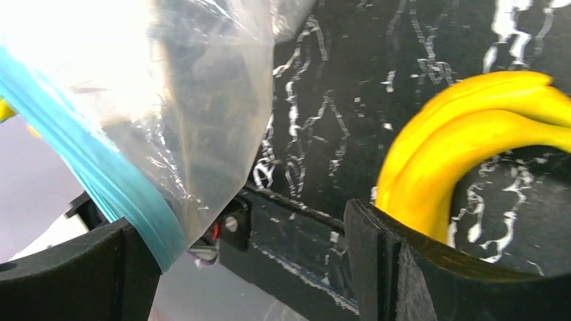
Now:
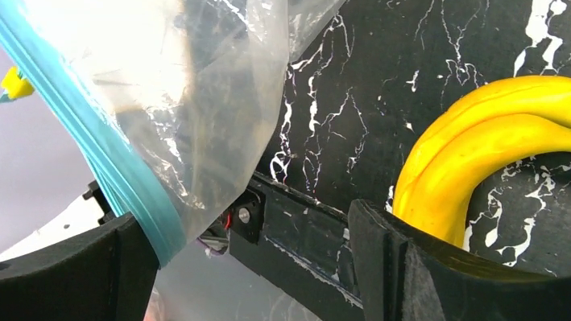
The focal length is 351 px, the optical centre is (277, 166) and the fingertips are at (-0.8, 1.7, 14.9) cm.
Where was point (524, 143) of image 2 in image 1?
[497, 139]
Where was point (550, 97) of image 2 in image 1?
[519, 92]
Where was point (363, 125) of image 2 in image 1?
[342, 128]
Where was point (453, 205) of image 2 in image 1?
[433, 203]
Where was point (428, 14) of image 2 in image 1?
[399, 15]
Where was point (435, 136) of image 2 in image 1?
[412, 135]
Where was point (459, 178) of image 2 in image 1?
[438, 175]
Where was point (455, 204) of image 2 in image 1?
[436, 201]
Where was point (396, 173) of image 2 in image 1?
[378, 174]
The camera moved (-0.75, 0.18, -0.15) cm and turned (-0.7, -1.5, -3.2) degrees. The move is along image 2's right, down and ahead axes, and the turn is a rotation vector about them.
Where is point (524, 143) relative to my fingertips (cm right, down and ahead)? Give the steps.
Same point in image 1: (497, 139)
Lens distortion: small, but the point shifts too little to triangulate reliably
Depth by eye: about 17.5 cm
Right of the camera: about 12.5 cm
Down from the camera: about -1.1 cm
Offset = (right, down, depth) - fingertips = (12.5, -1.1, 17.5) - (-0.8, 1.7, 14.9) = (13.3, -2.8, 2.6) cm
Is that point where the fingertips would close? no
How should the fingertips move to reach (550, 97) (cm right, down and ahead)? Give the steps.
Same point in image 1: (519, 92)
Lens distortion: small
Corrected for the turn = (519, 92) rotated by (0.7, 1.5, 3.2) degrees = (537, 100)
Disparity in x = 537 - 550 = -13 px
Pixels from centre = 537 - 277 = 260 px
Depth = (focal length * move right - pixels from centre * move ahead) / disparity = (351 * (-0.75) - 260 * (-0.15)) / (-13) = (-263.25 - (-39)) / (-13) = -224.25 / (-13) = 17.2 cm
Right of the camera: about 13.6 cm
Down from the camera: about -3.4 cm
Offset = (right, down, depth) - fingertips = (13.6, -3.4, 17.2) - (-0.8, 1.7, 14.9) = (14.4, -5.1, 2.3) cm
Is that point where the fingertips would close? no
